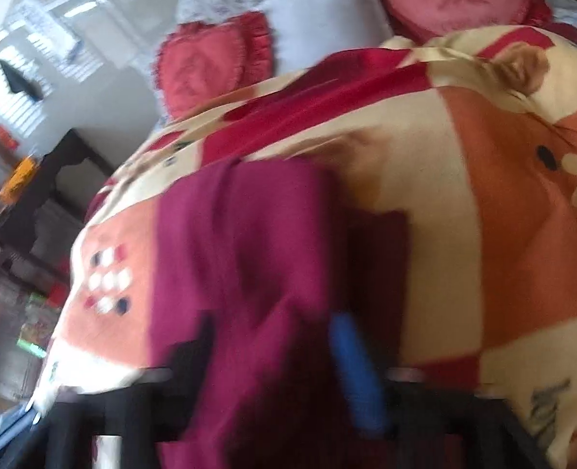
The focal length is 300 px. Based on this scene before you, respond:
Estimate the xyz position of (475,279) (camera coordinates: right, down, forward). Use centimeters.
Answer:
(12.6, 2.9, 17.1)

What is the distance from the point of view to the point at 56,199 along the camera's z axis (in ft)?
6.44

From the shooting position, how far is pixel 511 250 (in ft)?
0.53

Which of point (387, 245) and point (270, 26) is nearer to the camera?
point (387, 245)

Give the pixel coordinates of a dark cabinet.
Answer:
[29,208]

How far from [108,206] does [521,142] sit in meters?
0.65

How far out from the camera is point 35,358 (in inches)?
63.07

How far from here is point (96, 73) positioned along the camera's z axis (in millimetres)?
1163

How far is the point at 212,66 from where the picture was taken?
652 millimetres

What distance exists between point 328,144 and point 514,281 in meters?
0.19

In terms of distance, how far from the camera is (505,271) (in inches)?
6.36

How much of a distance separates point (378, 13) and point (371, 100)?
47.3 cm

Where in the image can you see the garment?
(242, 266)

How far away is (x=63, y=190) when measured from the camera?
1.96 metres

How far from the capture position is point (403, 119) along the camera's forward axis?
23.8 cm

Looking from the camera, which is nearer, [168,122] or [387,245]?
[387,245]

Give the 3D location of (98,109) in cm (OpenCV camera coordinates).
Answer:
(-107.7, -73.1, 135.4)

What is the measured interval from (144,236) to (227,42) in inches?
21.08

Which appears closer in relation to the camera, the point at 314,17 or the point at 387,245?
the point at 387,245
